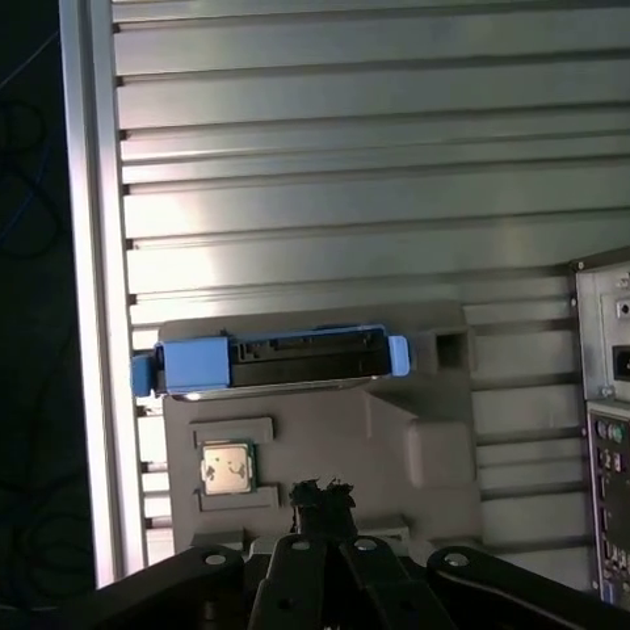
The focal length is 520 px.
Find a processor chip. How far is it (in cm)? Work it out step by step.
Location: (227, 460)
Edges: (201, 468), (252, 468)
Apparent span = 252 - 201 = 51 px
True span: about 3.4 cm
Distance = focal length * true span / apparent span = 520 * 3.4 / 51 = 34.7 cm
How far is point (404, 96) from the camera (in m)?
0.378
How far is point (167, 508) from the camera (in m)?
0.364
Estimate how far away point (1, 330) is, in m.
1.144
